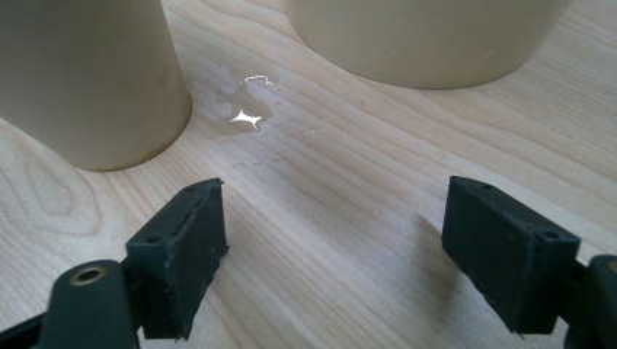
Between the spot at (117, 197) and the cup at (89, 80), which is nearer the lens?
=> It's the cup at (89, 80).
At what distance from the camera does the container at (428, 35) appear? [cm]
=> Depth: 11.6 centimetres.
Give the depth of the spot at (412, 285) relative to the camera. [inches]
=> It's roughly 3.8 inches from the lens.
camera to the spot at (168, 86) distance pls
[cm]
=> Close to 10.9 centimetres.
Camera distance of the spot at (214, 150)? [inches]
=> About 4.8 inches from the camera.
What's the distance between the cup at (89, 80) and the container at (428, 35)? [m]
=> Best guess: 0.111 metres.
